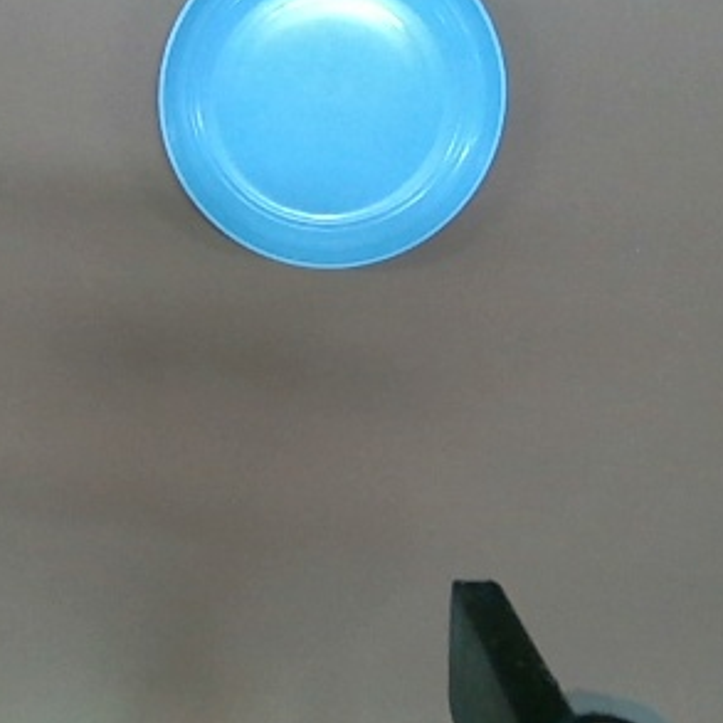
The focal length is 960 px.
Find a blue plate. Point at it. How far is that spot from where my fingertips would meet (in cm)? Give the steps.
Where the fingertips would meet: at (172, 601), depth: about 16.4 cm
Blue plate: at (331, 80), depth: about 56.1 cm
Forward = object depth - fingertip depth = 56.1 - 16.4 = 39.7 cm
Right of the fingertips: about 6.9 cm
Down from the fingertips: about -15.6 cm
Straight-line distance = sqrt(forward^2 + right^2 + down^2) = sqrt(39.7^2 + 6.9^2 + (-15.6)^2) = 43.2 cm
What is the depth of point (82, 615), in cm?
66.2
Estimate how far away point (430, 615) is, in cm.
65.1
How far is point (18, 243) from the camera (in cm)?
59.8
